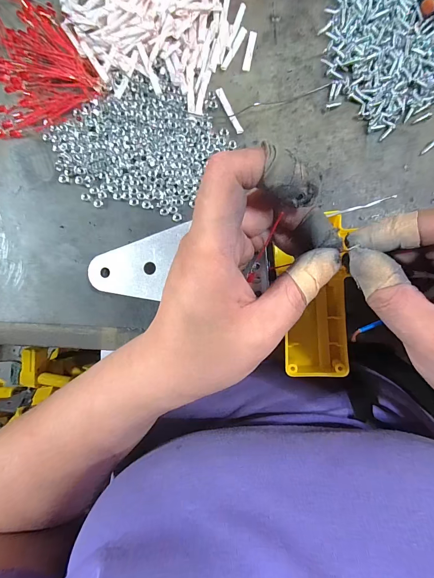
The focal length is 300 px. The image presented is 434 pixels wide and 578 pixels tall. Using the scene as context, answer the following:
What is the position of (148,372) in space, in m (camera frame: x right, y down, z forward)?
(-0.037, 0.045, 0.161)

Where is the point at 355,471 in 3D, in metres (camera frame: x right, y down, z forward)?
(0.077, 0.101, 0.166)

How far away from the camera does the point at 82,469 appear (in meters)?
0.192

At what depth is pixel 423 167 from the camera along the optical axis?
239 mm

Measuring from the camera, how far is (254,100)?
0.242m

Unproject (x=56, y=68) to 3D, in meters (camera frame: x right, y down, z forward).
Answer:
(-0.127, -0.174, 0.236)

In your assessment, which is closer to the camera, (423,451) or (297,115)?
(423,451)

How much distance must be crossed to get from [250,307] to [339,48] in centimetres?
23.3

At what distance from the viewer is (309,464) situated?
0.172m

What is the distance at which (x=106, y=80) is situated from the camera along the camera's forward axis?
234mm

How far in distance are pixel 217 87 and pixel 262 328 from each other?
20.3cm

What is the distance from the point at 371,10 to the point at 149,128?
0.639 ft

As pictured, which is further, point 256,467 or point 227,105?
point 227,105

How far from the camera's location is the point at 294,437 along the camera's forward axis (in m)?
0.195

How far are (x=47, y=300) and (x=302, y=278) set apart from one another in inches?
8.19

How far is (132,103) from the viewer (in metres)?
0.236

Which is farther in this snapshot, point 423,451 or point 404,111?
point 404,111

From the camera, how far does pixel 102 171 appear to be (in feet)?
0.790

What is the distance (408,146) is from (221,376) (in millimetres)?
235

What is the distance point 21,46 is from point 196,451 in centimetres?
33.0

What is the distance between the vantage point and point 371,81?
0.771 ft
